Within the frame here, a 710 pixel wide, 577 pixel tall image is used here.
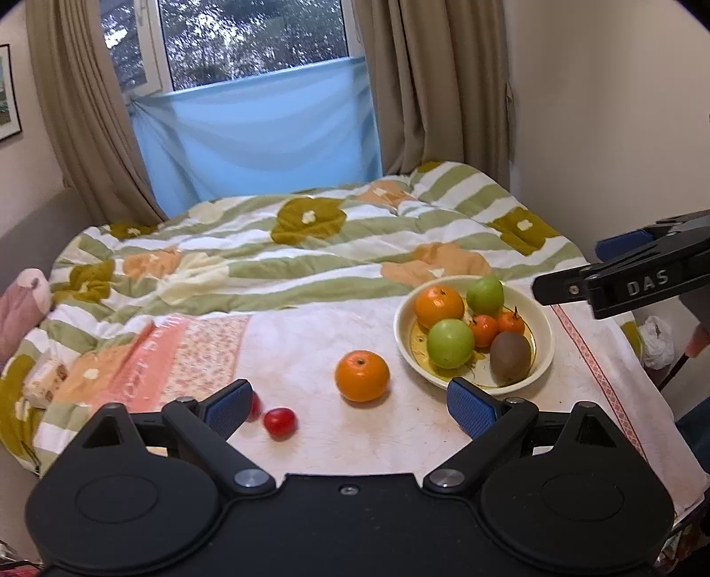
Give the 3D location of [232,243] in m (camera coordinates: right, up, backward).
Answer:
(-0.386, 0.208, -1.022)

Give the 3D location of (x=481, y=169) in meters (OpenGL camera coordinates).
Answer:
(0.616, 0.651, -1.381)

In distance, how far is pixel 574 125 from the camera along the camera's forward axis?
32.47 inches

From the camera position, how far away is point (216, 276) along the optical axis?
0.881 meters

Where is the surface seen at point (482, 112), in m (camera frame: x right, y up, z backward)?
(0.583, 0.867, -1.199)

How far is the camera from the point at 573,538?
3.7cm

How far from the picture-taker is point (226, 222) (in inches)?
45.39

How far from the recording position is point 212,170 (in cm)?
140.1

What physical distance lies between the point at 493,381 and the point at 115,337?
0.948 metres

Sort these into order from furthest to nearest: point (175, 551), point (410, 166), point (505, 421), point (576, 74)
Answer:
point (410, 166), point (576, 74), point (505, 421), point (175, 551)

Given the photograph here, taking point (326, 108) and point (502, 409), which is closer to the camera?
point (502, 409)

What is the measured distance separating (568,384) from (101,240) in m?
1.523

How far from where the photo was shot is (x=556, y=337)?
0.374 metres

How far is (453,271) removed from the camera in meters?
0.786

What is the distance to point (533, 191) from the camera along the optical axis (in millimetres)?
1220

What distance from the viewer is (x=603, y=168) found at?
76.5 centimetres

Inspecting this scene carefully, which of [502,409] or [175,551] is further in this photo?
[502,409]

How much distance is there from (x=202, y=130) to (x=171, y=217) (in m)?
0.458

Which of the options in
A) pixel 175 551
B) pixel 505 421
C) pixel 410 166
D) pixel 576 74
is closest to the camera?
pixel 175 551

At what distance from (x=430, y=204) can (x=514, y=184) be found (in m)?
0.568

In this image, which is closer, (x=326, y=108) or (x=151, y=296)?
(x=151, y=296)

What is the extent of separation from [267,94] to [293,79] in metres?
0.136

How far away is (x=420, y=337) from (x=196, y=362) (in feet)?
0.992
